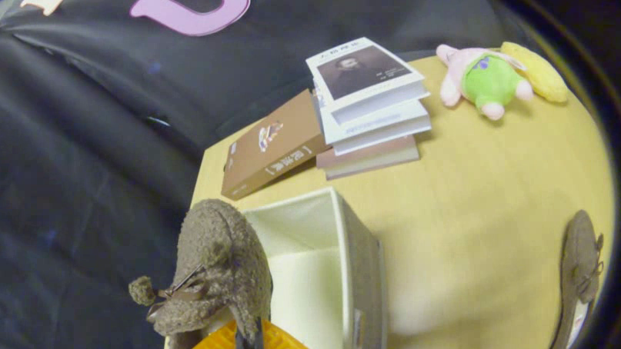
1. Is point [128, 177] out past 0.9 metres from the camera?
No.
